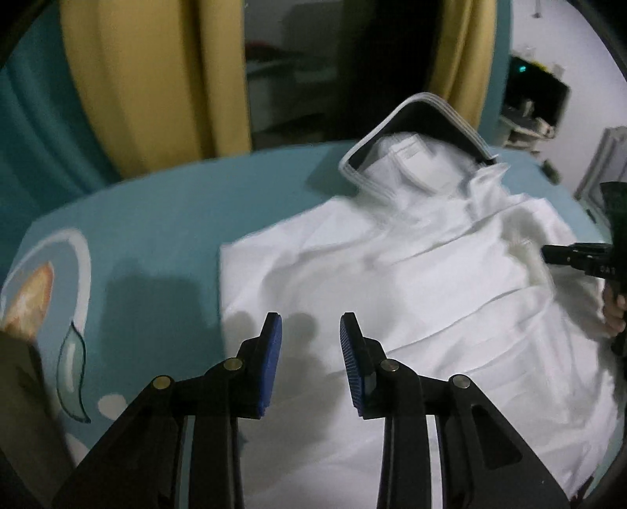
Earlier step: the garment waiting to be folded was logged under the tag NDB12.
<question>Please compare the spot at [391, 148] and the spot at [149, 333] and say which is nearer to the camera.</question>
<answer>That's the spot at [149, 333].</answer>
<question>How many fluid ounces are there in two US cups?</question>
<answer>There are 16 US fluid ounces in two US cups.</answer>
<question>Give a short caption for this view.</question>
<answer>Robot grippers over a crumpled white garment</answer>
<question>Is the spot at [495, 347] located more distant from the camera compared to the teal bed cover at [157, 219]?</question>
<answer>no</answer>
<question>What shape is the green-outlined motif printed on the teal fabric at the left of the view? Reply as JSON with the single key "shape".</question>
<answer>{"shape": "leaf"}</answer>
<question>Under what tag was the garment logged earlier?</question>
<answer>The garment was logged under the tag NDB12.</answer>
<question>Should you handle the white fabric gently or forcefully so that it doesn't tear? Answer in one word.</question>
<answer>Gently</answer>
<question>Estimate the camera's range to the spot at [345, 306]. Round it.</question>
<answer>Depth: 16 centimetres.</answer>
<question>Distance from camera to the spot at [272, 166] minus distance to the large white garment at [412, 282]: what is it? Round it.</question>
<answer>Something like 10 centimetres.</answer>
